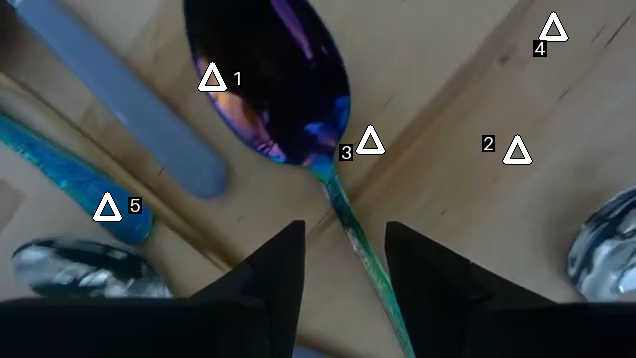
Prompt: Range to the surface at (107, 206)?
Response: 11.7 cm

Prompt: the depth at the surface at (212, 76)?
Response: 9.8 cm

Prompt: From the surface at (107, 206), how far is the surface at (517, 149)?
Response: 14.9 cm

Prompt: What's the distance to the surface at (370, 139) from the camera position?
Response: 11.4 cm

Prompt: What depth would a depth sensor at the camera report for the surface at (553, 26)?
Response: 10.6 cm

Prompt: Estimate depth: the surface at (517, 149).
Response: 11.4 cm

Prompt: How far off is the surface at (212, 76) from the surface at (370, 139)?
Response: 5.6 cm

